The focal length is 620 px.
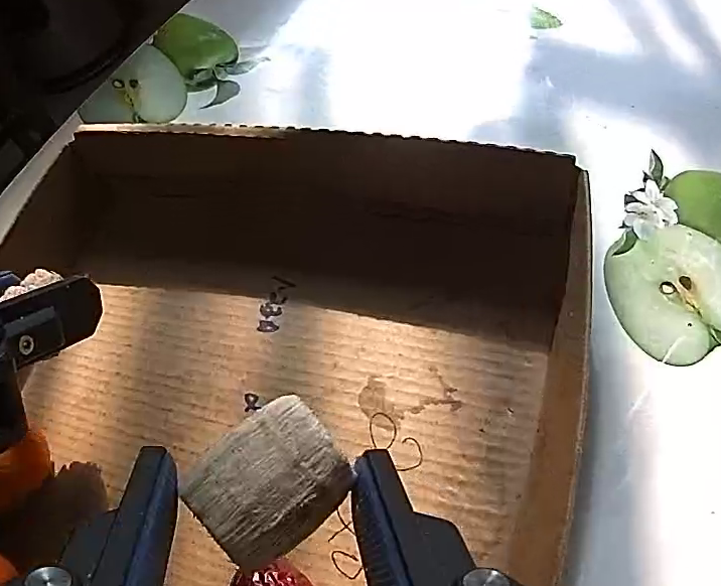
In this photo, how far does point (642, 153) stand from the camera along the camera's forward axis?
0.229m

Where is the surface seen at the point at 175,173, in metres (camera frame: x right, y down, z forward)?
(-0.073, -0.048, 0.236)

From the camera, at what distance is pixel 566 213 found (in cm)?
19.6

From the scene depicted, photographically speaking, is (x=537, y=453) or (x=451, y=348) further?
(x=451, y=348)

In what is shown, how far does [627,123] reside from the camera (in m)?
0.239

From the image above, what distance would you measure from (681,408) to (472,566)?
12.1cm

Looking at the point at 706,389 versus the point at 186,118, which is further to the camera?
the point at 186,118

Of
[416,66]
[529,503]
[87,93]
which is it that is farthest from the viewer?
[87,93]

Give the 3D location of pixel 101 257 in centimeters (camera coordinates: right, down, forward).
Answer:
(-10.7, -1.5, 24.0)

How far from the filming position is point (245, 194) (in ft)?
0.766

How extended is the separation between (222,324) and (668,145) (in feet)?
0.630

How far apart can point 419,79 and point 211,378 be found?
167 millimetres

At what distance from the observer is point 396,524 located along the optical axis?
9.6 centimetres

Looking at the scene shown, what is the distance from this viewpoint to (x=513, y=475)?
0.171 metres

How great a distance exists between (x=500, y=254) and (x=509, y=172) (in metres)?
0.030

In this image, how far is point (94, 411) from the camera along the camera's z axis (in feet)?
0.661

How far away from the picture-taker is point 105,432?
0.196m
